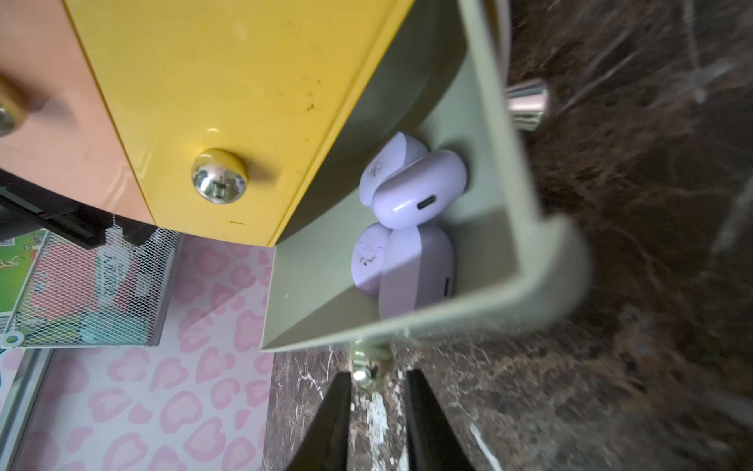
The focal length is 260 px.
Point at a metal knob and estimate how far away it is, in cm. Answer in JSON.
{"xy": [218, 170], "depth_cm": 10.9}
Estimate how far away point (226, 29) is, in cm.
6.9
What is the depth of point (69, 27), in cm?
7.1
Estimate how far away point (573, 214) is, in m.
0.115
